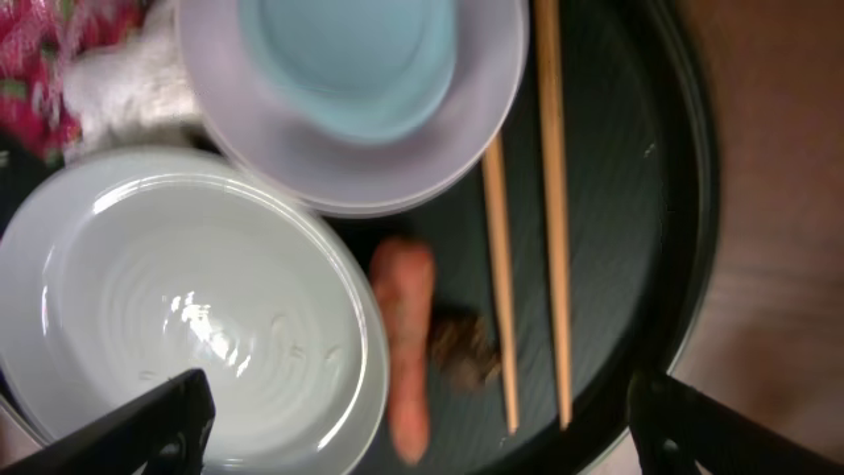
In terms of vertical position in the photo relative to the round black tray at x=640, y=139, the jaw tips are further down.
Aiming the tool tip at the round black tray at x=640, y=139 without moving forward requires 10.6 cm right and 2.4 cm up.
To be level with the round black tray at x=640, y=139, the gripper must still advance 13.7 cm.
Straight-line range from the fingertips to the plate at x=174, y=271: 16.1 cm.
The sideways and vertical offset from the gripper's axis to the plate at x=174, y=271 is 11.9 cm left and 3.2 cm down.
